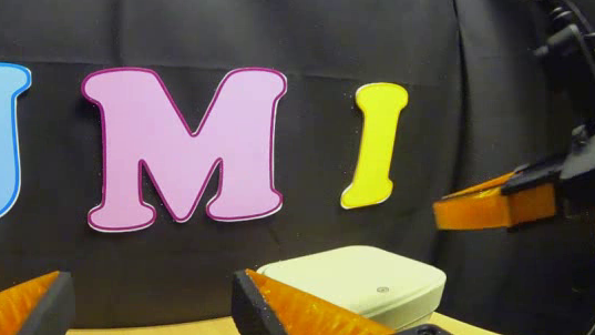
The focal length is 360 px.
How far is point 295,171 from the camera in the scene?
682 mm

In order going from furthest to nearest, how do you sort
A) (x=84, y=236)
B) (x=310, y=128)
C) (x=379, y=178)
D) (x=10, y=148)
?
(x=379, y=178) > (x=310, y=128) > (x=84, y=236) > (x=10, y=148)

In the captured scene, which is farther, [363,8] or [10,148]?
[363,8]

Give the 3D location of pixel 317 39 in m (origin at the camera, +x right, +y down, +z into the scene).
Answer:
(0.054, -0.276, 0.662)

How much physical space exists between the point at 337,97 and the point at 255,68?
18.4cm

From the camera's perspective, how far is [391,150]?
0.781 metres

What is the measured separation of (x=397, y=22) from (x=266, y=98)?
40.8 centimetres

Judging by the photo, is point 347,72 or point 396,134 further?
point 396,134

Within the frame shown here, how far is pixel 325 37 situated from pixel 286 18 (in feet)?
0.298

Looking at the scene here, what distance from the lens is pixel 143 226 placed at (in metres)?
0.553

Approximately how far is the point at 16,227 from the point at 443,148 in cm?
97.0

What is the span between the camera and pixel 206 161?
1.925 feet

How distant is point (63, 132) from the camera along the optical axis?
1.497 feet

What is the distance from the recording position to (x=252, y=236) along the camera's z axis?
674 mm

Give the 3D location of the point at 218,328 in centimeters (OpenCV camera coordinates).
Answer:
(-13.5, 40.8, 70.6)

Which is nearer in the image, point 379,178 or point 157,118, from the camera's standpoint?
point 157,118

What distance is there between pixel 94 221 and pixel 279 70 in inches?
17.54

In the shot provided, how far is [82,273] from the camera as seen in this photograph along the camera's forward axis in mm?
528

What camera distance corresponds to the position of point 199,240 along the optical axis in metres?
0.623

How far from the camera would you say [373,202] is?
78.3 cm

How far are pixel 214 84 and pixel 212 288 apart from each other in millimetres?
454

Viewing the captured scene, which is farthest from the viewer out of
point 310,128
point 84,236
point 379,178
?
point 379,178

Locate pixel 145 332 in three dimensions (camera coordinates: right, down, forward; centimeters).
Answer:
(-28.3, 42.1, 65.2)
